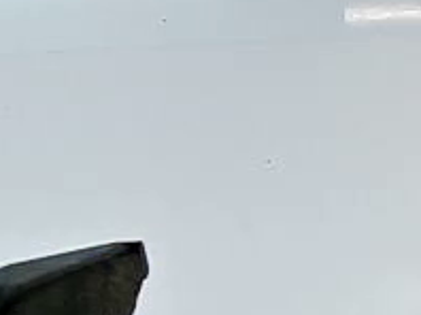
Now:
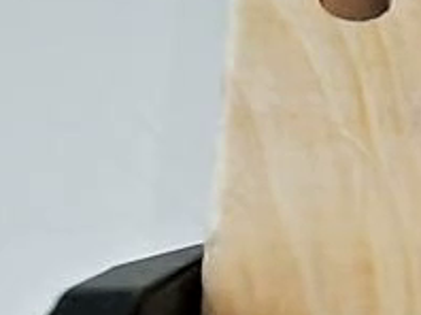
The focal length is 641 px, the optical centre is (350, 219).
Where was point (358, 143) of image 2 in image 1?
out of view
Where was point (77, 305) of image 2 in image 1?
on the gripper
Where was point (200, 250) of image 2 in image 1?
out of view
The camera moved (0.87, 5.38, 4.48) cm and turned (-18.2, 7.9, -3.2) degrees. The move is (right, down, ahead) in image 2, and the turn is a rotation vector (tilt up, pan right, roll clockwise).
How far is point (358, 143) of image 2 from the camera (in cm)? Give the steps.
Match in image 1: out of view, so can't triangulate
Depth by eye ≈ 9.0 cm
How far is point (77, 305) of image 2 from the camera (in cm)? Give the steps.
Match in image 1: it moves with the camera, so can't triangulate
Depth by eye ≈ 7.0 cm
